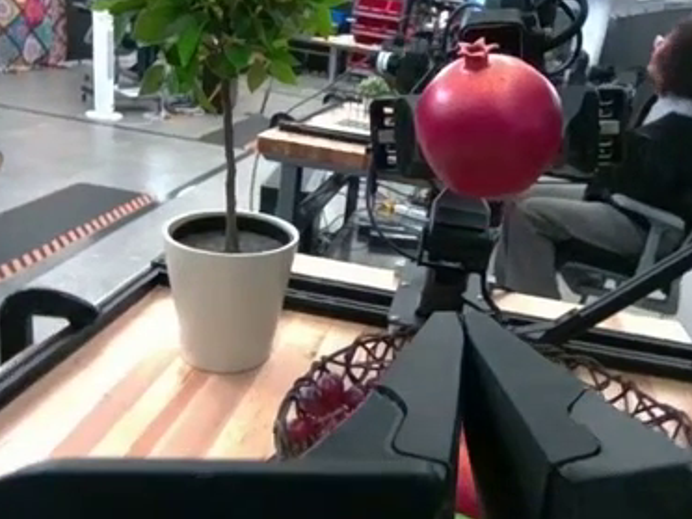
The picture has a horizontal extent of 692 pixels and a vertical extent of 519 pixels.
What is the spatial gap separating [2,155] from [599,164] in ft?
14.683

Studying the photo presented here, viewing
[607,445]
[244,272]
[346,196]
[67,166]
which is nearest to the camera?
[607,445]

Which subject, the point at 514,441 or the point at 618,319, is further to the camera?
the point at 618,319

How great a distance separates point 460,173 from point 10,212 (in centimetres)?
342.4

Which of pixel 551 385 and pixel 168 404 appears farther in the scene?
pixel 168 404

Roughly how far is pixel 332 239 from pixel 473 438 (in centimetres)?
259.4

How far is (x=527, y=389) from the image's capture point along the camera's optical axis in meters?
0.072

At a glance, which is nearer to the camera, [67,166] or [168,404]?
[168,404]

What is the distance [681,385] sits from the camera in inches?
27.54

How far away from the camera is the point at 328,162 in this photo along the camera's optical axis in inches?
70.05

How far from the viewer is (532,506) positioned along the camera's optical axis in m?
0.065

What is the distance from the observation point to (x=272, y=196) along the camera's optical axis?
7.217 feet

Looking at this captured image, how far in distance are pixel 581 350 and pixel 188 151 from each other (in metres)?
4.419

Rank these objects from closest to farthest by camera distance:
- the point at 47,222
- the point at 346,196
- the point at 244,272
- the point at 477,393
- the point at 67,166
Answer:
the point at 477,393
the point at 244,272
the point at 346,196
the point at 47,222
the point at 67,166

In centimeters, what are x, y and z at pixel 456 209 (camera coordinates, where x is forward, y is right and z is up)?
(70.8, 13.3, 6.0)

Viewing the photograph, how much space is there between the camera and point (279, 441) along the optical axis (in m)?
0.433

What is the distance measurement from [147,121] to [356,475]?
19.165ft

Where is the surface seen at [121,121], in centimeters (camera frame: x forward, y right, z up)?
(538.4, -191.1, 119.2)

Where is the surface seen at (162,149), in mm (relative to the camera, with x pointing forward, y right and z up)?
(4737, -1377, 840)

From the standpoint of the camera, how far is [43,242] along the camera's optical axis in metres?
2.985

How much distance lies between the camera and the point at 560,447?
60 millimetres

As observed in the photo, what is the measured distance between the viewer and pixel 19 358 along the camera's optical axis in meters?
0.609

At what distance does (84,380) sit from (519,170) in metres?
0.473
